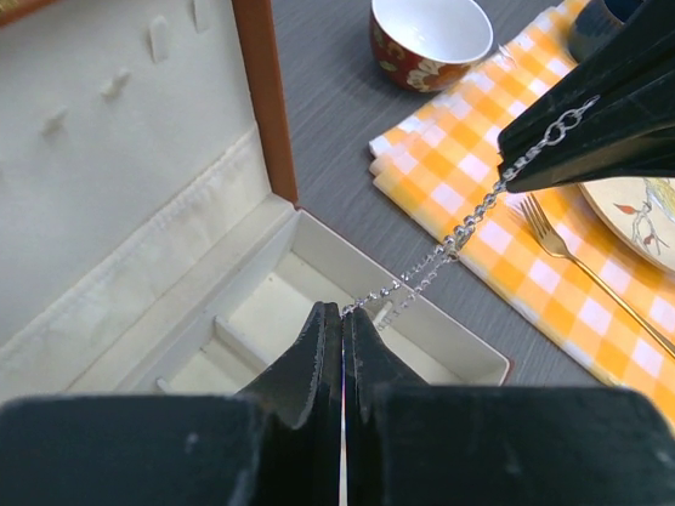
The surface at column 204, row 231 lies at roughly 27.5 cm from the camera.
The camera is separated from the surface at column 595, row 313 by 38.6 cm.
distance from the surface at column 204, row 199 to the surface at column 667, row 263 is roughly 39.5 cm
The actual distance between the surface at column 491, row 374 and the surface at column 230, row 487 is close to 29.4 cm.
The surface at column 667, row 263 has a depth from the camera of 40.9 cm.
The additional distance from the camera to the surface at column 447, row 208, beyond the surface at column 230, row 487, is 37.1 cm.
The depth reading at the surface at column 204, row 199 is 26.1 cm.
